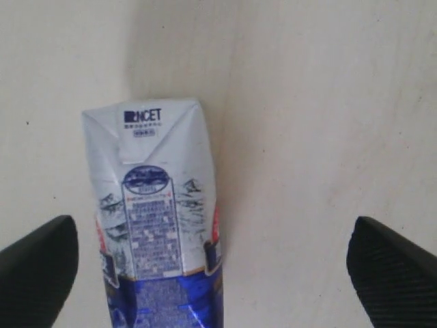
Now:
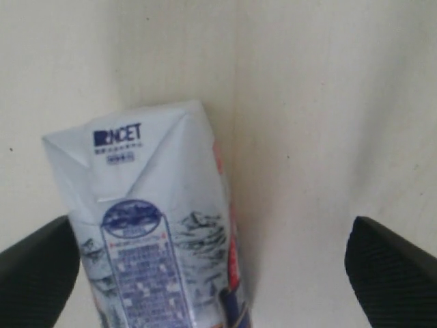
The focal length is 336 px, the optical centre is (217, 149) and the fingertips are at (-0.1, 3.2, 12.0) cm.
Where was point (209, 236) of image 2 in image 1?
[202, 199]
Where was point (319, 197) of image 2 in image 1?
[284, 184]
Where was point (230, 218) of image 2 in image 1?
[215, 190]
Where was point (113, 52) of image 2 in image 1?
[129, 51]
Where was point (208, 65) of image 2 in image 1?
[208, 71]
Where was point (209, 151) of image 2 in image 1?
[207, 136]
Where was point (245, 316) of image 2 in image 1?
[220, 266]
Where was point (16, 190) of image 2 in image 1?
[26, 159]
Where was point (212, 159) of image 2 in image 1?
[207, 143]
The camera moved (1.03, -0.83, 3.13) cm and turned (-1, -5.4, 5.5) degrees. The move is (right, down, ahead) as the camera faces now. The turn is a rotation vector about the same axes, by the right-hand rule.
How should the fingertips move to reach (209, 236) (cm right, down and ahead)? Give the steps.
In image 1: (202, 199)
Lens distortion: small
Without the rotation = (202, 199) rotated by (1, 5.4, -5.5) degrees = (238, 193)
Disparity in y = 193 - 236 = -43 px
Pixels from centre = 193 - 149 = 44 px
Depth = (focal length * move down - pixels from centre * move ahead) / disparity = (336 * (-0.83) - 44 * 3.13) / (-43) = (-278.88 - 137.72) / (-43) = -416.6 / (-43) = 9.7 cm
Right of the camera = (x - centre x) * depth / focal length = (209 - 217) * 9.7 / 336 = -0.2 cm
Down from the camera = (y - centre y) * depth / focal length = (236 - 149) * 9.7 / 336 = 2.5 cm
From the fingertips = (right, down, depth) - fingertips = (-0.2, 2.5, 9.7) - (-0.1, 3.2, 12.0) = (-0.1, -0.7, -2.3) cm
Would closing now pinch that exact spot? maybe
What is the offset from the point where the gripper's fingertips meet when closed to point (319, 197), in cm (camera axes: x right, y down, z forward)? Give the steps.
In image 1: (284, 184)
Lens distortion: small
Without the rotation = (284, 184) rotated by (1, 5.4, -5.5) degrees = (320, 171)
Disparity in y = 171 - 197 = -26 px
Pixels from centre = 171 - 149 = 22 px
Depth = (focal length * move down - pixels from centre * move ahead) / disparity = (336 * (-0.83) - 22 * 3.13) / (-26) = (-278.88 - 68.86) / (-26) = -347.74 / (-26) = 13.4 cm
Right of the camera = (x - centre x) * depth / focal length = (319 - 217) * 13.4 / 336 = 4.1 cm
Down from the camera = (y - centre y) * depth / focal length = (197 - 149) * 13.4 / 336 = 1.9 cm
From the fingertips = (right, down, depth) - fingertips = (4.1, 1.9, 13.4) - (-0.1, 3.2, 12.0) = (4.2, -1.3, 1.4) cm
Would closing now pinch that exact spot? no
